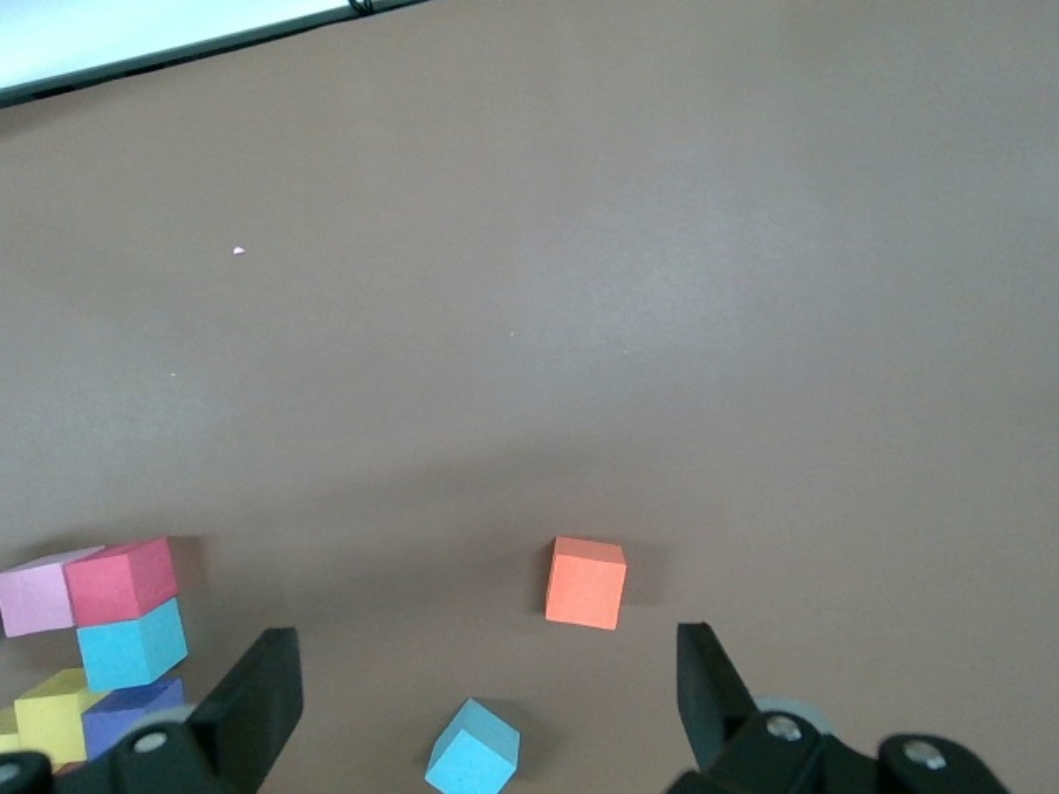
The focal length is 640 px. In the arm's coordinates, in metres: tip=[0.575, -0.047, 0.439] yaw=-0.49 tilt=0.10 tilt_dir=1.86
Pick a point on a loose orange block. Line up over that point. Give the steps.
Loose orange block: pixel (586, 584)
Where the gripper would land: (551, 442)
Offset right in the image ≈ 0.031 m
Offset up in the image ≈ -0.118 m
Image right, in the arm's axes = (cos(yaw), sin(yaw)) = (cos(-0.49), sin(-0.49)) = (0.882, -0.471)
Image up, in the arm's axes = (-sin(yaw), cos(yaw)) = (0.471, 0.882)
Move = offset right * image right + offset up * image up = 0.031 * (0.882, -0.471) + (-0.118) * (0.471, 0.882) = (-0.028, -0.119) m
Target = tip + move = (0.575, -0.047) + (-0.028, -0.119) = (0.547, -0.166) m
Length of the move = sqrt((-0.028)^2 + (-0.119)^2) = 0.122 m
Lined up before the move (within 0.02 m)? 0.122 >= 0.02, so no
